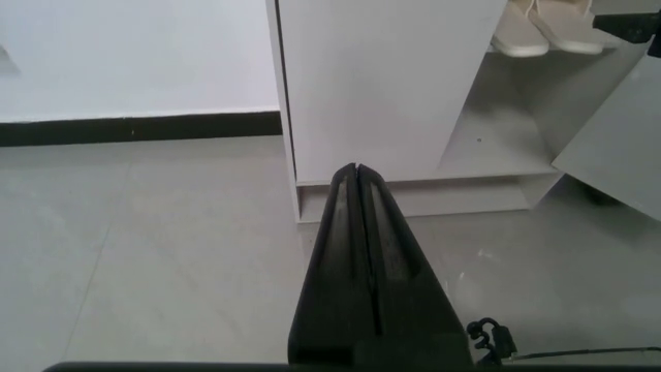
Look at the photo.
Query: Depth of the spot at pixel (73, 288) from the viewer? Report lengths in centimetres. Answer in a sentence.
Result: From where the picture was taken, the spot at pixel (73, 288) is about 64.7 centimetres away.
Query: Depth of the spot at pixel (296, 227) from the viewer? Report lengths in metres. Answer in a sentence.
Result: In this image, the depth of the spot at pixel (296, 227) is roughly 0.732 metres.
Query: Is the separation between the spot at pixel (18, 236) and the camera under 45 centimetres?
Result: No
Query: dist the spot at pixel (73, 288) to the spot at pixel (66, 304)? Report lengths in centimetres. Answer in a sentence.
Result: The spot at pixel (73, 288) and the spot at pixel (66, 304) sit about 3.0 centimetres from each other.
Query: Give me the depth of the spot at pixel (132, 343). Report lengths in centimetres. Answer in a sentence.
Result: The spot at pixel (132, 343) is at a depth of 59.4 centimetres.
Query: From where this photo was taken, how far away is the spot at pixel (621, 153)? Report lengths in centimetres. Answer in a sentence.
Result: In this image, the depth of the spot at pixel (621, 153) is roughly 55.1 centimetres.
